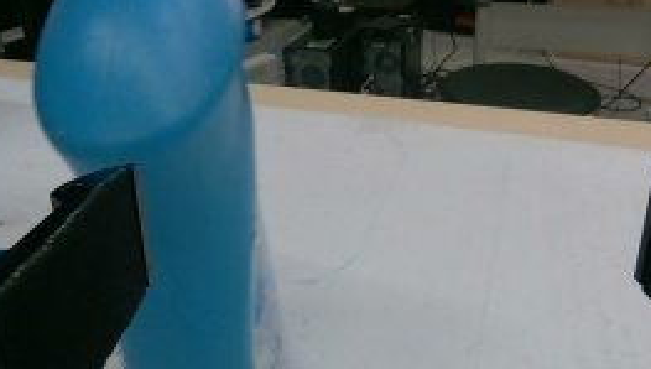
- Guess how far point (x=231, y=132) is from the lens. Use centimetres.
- 13.9 cm
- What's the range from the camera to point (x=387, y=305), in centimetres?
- 27.2 cm
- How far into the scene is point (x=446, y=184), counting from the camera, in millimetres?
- 362 mm
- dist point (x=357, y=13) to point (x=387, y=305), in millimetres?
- 1677 mm
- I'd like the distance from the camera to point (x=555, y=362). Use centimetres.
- 23.5 cm
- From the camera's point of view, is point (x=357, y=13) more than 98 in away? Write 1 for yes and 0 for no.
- 0
